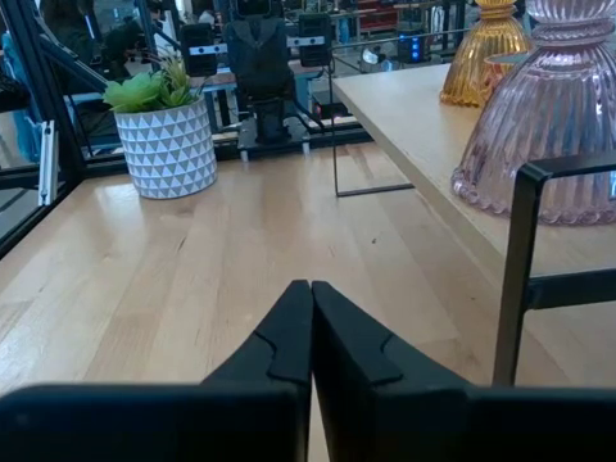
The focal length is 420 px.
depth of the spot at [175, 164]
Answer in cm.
About 58.4 cm.
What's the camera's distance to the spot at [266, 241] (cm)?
Roughly 45.6 cm.
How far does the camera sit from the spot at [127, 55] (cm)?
Maybe 65.0 cm.
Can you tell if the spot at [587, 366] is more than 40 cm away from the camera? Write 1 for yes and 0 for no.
0
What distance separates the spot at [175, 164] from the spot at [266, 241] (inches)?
8.6 in or so.
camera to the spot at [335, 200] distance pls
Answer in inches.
20.9 in or so.
